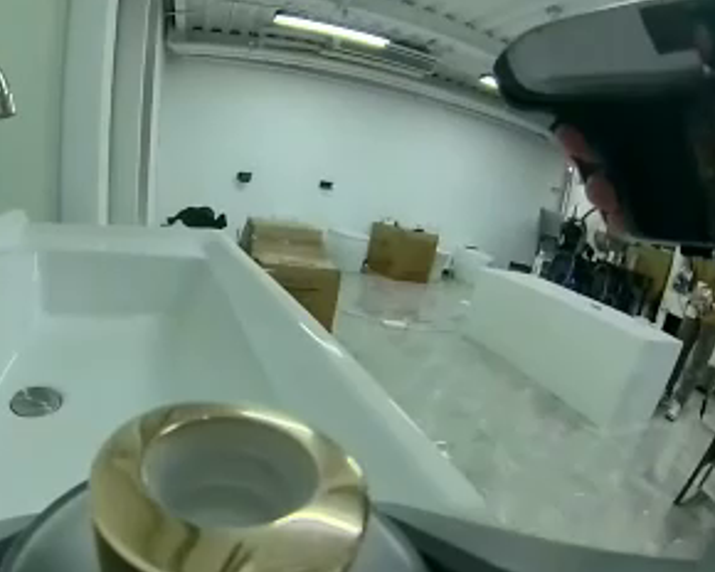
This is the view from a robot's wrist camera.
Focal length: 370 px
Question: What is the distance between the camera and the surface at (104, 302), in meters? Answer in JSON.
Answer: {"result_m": 0.55}

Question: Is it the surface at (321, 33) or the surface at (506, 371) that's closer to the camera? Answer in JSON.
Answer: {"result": "surface at (506, 371)"}

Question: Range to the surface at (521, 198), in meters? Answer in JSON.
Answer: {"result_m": 6.75}

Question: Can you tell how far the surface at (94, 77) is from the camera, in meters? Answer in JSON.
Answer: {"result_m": 1.21}

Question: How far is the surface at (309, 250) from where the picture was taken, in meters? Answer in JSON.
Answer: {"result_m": 2.79}

